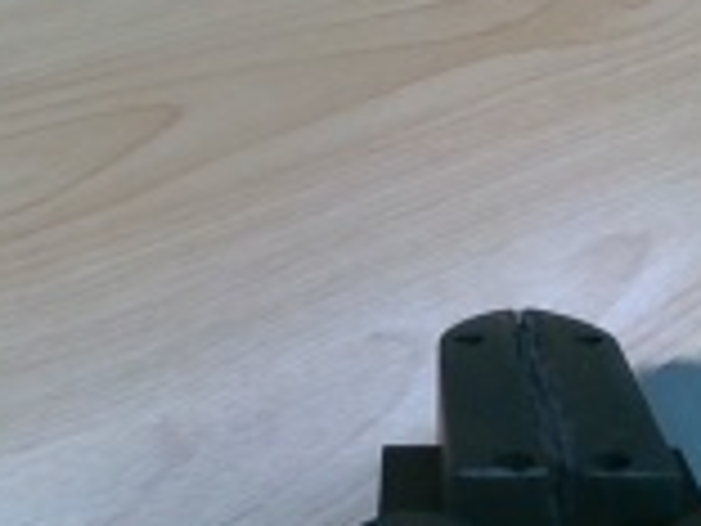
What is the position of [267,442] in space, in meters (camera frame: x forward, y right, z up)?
(0.158, -0.013, -0.029)

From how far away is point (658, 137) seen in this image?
198 mm

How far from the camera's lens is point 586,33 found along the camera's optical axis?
21.2 centimetres

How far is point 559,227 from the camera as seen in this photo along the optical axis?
0.184 metres

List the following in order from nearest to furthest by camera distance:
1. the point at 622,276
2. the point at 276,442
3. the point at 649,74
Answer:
the point at 276,442, the point at 622,276, the point at 649,74

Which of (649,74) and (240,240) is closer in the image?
(240,240)

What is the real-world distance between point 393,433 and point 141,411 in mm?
41

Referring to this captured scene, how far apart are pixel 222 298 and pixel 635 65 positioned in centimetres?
10.3

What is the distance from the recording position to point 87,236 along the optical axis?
0.176 meters

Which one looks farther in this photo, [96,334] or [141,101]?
[141,101]

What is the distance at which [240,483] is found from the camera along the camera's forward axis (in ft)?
0.506

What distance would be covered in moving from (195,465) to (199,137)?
6.6 cm

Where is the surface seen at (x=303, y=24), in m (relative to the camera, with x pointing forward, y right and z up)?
(0.207, -0.009, 0.049)

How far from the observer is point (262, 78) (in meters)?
0.198

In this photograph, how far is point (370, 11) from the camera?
0.690 ft

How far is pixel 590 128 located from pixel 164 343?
0.095 meters

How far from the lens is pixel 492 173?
190 millimetres

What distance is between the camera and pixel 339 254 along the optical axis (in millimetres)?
178

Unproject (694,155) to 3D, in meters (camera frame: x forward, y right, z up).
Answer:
(0.196, 0.070, 0.022)

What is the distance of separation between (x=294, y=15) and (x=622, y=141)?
0.238 ft

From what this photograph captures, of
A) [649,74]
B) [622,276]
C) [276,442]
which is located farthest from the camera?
[649,74]

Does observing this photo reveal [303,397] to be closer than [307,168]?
Yes

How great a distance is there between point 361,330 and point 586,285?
4.3 cm
